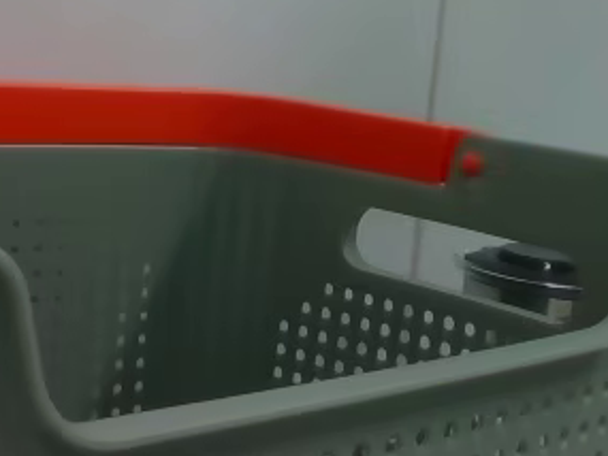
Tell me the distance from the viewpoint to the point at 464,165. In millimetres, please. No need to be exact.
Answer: 493 mm.
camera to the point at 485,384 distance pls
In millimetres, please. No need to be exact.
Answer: 305 mm.
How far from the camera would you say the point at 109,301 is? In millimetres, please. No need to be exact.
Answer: 533 mm.
